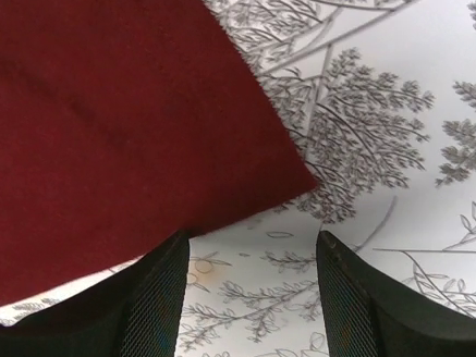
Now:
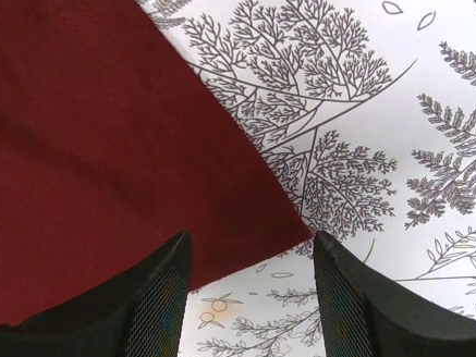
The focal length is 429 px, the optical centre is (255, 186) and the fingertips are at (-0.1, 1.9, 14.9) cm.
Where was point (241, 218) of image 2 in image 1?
[230, 160]
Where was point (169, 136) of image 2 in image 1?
[141, 48]
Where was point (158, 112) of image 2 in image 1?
[125, 12]
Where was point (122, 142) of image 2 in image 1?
[82, 51]
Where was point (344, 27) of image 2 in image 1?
out of view
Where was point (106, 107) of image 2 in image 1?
[60, 2]
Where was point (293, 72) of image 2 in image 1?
out of view
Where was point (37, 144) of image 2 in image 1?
out of view
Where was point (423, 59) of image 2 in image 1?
out of view
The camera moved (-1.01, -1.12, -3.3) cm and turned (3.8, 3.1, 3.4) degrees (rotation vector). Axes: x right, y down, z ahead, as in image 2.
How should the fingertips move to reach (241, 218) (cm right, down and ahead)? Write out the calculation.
Same point in image 1: (230, 160)
Lens distortion: small
Without the rotation = (230, 160) rotated by (-3.8, -3.1, -3.4) degrees = (206, 191)
Parallax in x = 206 - 241 = -35 px
Pixels from centre = 206 - 255 = -49 px
Depth = (focal length * move right - pixels from centre * move ahead) / parallax = (429 * (-1.01) - (-49) * (-3.3)) / (-35) = (-433.29 - 161.7) / (-35) = -594.99 / (-35) = 17.0 cm
Right of the camera = (x - centre x) * depth / focal length = (241 - 255) * 17.0 / 429 = -0.6 cm
Down from the camera = (y - centre y) * depth / focal length = (218 - 186) * 17.0 / 429 = 1.3 cm
Offset = (right, down, depth) - fingertips = (-0.6, 1.3, 17.0) - (-0.1, 1.9, 14.9) = (-0.5, -0.6, 2.1) cm
Is that point where the fingertips would close? no
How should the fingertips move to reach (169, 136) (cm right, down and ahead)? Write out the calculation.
Same point in image 1: (141, 48)
Lens distortion: small
Without the rotation = (141, 48) rotated by (-3.8, -3.1, -3.4) degrees = (111, 84)
Parallax in x = 111 - 169 = -58 px
Pixels from centre = 111 - 255 = -144 px
Depth = (focal length * move right - pixels from centre * move ahead) / parallax = (429 * (-1.01) - (-144) * (-3.3)) / (-58) = (-433.29 - 475.2) / (-58) = -908.49 / (-58) = 15.7 cm
Right of the camera = (x - centre x) * depth / focal length = (169 - 255) * 15.7 / 429 = -3.1 cm
Down from the camera = (y - centre y) * depth / focal length = (136 - 186) * 15.7 / 429 = -1.8 cm
Offset = (right, down, depth) - fingertips = (-3.1, -1.8, 15.7) - (-0.1, 1.9, 14.9) = (-3.0, -3.7, 0.8) cm
Is that point where the fingertips would close? no
